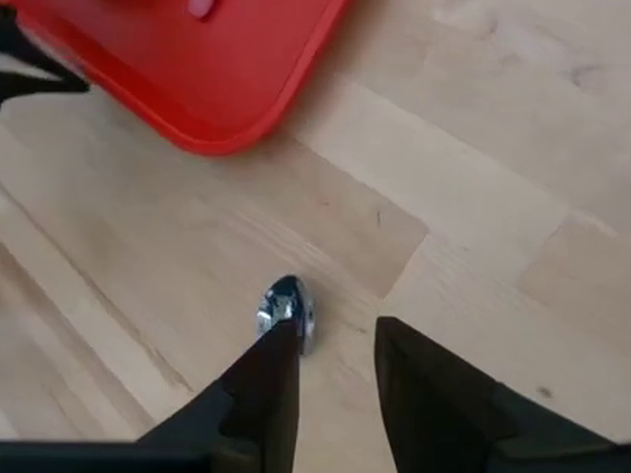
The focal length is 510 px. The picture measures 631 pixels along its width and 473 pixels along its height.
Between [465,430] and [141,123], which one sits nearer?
[465,430]

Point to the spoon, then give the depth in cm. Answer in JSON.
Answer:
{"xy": [284, 299], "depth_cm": 29.8}

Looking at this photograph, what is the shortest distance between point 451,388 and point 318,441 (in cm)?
25.7

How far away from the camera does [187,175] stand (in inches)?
14.03

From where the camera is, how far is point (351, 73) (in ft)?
0.981

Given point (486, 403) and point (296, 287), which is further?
point (296, 287)

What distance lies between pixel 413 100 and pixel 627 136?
0.102 metres

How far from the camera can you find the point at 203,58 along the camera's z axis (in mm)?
347

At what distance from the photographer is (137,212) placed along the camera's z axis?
1.241ft

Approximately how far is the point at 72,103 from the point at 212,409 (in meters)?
0.420

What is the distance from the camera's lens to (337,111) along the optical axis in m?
0.303

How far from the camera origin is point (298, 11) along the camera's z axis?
31.3cm

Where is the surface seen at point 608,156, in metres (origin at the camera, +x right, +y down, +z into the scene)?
(0.133, -0.036, 0.239)

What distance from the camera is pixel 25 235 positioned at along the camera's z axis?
1.452ft

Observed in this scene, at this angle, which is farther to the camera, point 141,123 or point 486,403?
point 141,123

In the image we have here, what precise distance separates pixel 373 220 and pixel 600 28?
0.459 feet

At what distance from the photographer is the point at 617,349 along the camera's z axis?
0.236 m

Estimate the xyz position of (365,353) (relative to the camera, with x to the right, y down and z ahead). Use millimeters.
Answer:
(28, 68, 294)
